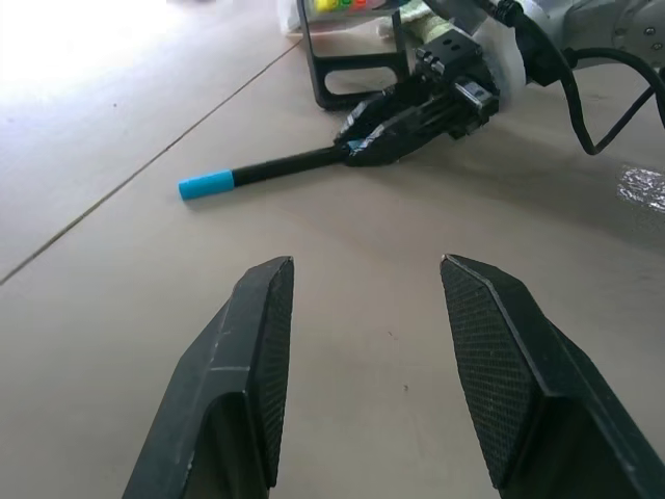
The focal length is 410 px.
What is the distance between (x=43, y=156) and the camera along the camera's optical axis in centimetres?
25.2

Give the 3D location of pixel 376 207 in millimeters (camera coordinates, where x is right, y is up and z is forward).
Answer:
(26, 27, 240)

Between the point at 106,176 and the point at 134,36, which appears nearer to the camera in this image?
the point at 106,176

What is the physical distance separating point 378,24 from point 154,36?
0.206 m

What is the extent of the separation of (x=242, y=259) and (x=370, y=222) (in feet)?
0.240

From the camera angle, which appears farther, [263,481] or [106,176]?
[106,176]

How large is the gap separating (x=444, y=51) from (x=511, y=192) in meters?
0.095

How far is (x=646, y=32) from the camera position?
0.223 meters

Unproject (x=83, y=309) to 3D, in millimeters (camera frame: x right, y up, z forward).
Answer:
(-112, -25, 184)

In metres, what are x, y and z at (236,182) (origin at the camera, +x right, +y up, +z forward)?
(-0.057, 0.042, 0.242)

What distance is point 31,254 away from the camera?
0.664 ft

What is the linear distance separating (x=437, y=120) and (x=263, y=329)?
218mm

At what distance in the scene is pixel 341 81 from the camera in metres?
0.319

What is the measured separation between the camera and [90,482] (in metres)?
0.139

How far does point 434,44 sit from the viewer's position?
0.250 meters

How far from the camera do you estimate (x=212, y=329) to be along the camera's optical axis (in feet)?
0.231

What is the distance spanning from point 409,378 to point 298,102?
0.226 meters

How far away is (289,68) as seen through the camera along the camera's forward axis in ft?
1.131

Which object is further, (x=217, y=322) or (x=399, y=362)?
(x=399, y=362)

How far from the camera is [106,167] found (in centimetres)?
24.9

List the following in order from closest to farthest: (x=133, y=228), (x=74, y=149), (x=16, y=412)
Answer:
(x=16, y=412)
(x=133, y=228)
(x=74, y=149)

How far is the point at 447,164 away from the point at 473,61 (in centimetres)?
6.3

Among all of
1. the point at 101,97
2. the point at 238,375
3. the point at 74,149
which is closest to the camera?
the point at 238,375
